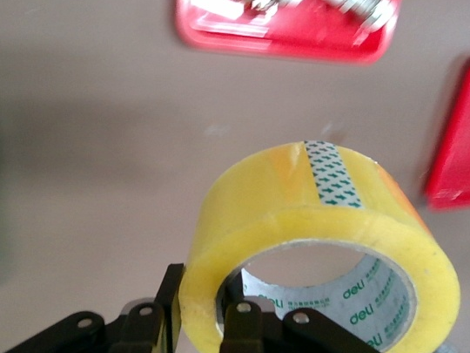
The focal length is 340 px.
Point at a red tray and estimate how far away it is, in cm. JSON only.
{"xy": [312, 29], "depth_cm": 49.4}
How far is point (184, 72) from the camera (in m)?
0.455
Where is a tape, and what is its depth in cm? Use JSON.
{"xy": [301, 193], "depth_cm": 11.6}
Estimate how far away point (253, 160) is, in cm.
14.9
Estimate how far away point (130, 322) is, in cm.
11.1
